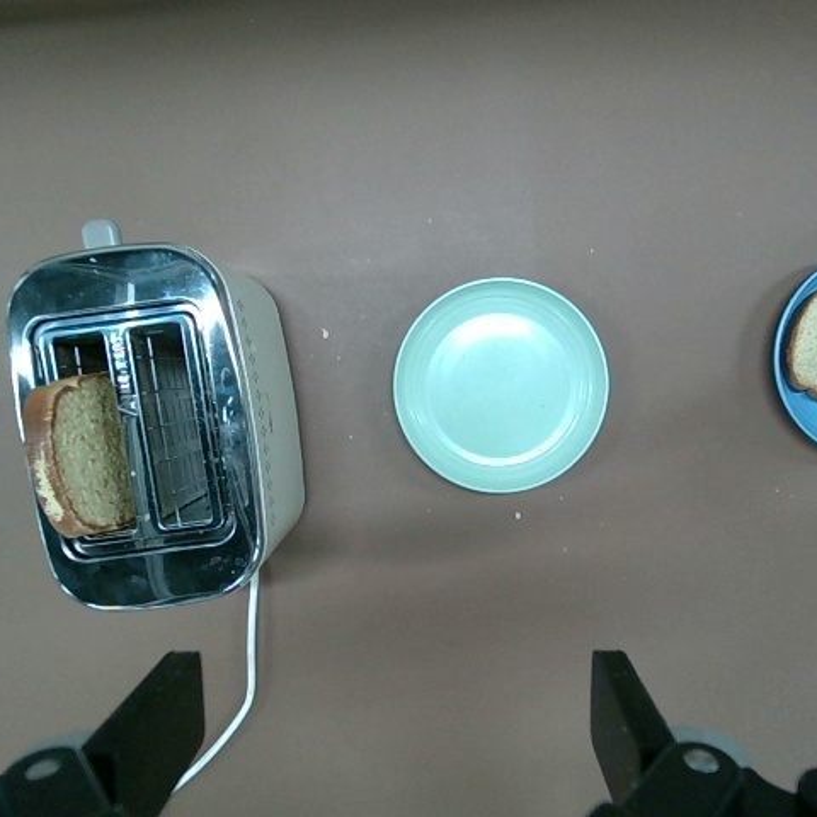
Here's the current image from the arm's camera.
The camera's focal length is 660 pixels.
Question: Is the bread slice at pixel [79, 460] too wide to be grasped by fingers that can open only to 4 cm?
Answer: Yep.

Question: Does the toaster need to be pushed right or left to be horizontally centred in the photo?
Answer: right

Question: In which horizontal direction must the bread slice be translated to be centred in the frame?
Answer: right

